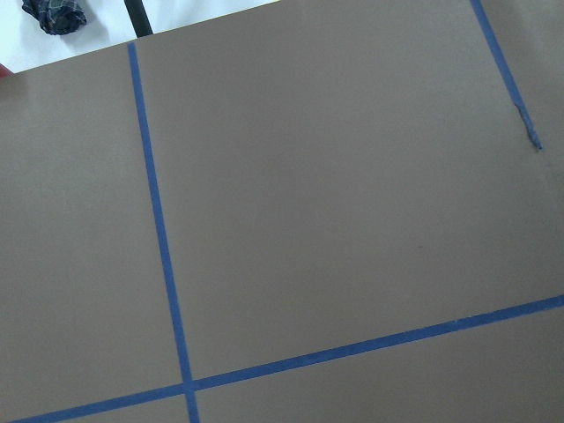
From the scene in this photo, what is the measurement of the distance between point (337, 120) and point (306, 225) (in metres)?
0.121

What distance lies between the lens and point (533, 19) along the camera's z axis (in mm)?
448

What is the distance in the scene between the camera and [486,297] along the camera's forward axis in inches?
15.44

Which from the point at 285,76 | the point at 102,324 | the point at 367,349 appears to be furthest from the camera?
the point at 285,76

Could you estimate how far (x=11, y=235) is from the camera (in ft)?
1.497

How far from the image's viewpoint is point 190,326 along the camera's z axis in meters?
0.415

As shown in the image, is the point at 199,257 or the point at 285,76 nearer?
the point at 199,257

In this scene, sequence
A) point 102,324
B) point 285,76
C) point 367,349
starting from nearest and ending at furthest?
point 367,349
point 102,324
point 285,76

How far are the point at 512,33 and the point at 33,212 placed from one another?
0.567m

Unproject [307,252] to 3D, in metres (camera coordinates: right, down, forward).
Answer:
(0.026, 0.039, 0.419)

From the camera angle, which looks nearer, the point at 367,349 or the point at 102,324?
the point at 367,349

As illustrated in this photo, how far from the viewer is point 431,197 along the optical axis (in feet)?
1.371

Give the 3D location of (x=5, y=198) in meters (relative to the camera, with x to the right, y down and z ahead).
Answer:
(-0.316, -0.017, 0.467)

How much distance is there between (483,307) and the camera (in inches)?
15.37

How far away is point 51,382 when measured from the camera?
0.418 meters

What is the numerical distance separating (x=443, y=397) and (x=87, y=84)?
51.3cm

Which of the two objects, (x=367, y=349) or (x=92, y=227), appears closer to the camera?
(x=367, y=349)

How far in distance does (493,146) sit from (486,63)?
97 mm

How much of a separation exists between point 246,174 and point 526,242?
0.289 meters

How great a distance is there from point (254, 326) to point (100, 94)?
32.4 centimetres

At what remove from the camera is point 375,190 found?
0.425m

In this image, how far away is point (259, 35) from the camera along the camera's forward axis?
0.479 m

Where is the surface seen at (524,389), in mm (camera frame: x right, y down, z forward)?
(221, 160, 372)
